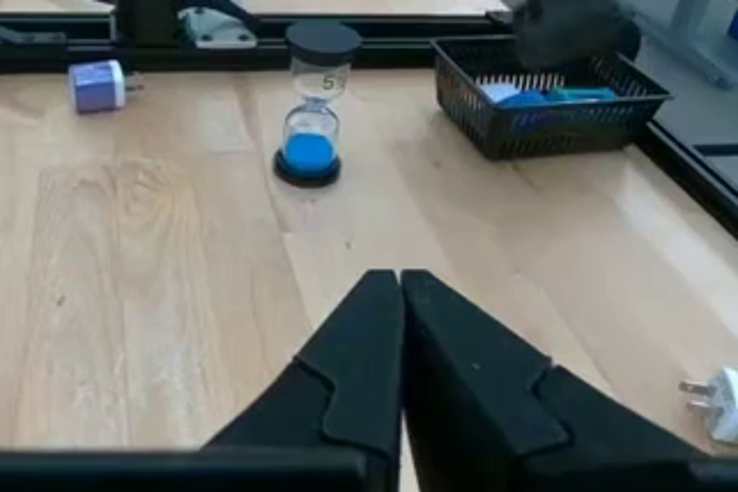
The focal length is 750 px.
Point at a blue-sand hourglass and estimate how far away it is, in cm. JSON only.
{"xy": [323, 40], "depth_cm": 44.8}
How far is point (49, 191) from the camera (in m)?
0.455
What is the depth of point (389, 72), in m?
0.644
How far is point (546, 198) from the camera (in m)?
0.509
